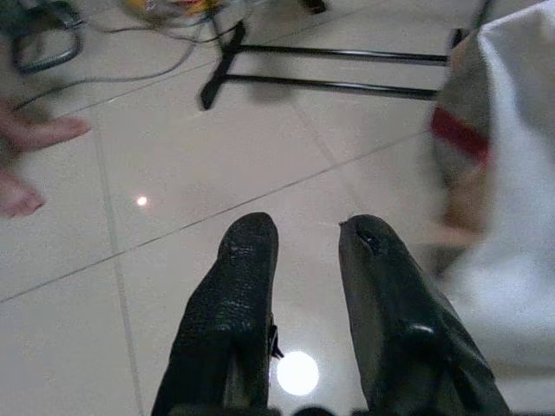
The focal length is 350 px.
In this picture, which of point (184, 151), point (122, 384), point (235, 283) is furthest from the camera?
point (184, 151)

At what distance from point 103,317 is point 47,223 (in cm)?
34.0

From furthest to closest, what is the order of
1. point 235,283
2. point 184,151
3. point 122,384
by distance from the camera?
point 184,151
point 122,384
point 235,283

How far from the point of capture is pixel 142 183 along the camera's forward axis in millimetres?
974

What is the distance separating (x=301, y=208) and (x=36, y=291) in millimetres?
683

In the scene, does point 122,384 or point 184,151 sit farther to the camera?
point 184,151

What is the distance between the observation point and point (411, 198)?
2.838ft

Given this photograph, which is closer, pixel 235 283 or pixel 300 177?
pixel 235 283

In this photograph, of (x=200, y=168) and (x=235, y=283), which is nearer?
(x=235, y=283)

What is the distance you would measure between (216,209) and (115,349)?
1.286 ft

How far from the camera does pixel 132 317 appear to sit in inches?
31.45

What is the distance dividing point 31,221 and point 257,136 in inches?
26.10

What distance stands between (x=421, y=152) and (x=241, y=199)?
49.2cm

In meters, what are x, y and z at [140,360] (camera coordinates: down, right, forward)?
(0.330, -0.298, 0.753)

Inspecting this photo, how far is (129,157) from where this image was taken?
40.38 inches

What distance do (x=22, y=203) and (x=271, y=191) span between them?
68.8 centimetres

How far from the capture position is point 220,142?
1.013 m

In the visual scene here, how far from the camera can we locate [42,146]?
1071mm

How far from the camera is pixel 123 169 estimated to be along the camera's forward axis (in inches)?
39.61

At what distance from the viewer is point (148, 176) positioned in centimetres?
98.3

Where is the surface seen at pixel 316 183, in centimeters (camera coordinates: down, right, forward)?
(-6.3, 9.5, 91.4)

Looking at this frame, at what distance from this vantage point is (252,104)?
1.081 meters

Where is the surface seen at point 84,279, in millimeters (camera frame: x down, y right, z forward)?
(177, -478, 857)
